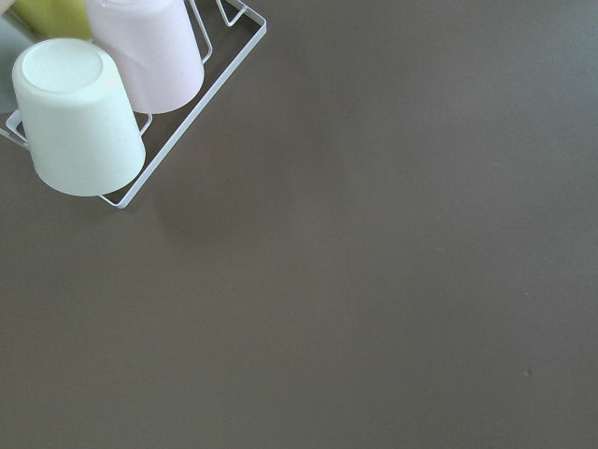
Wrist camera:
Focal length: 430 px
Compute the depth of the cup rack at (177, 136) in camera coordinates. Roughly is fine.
41 cm

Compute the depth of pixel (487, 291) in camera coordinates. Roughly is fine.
41 cm

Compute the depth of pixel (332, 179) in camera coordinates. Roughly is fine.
41 cm

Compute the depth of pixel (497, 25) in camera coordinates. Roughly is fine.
45 cm

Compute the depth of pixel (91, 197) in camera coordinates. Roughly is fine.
40 cm

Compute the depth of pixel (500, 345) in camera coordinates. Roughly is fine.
40 cm

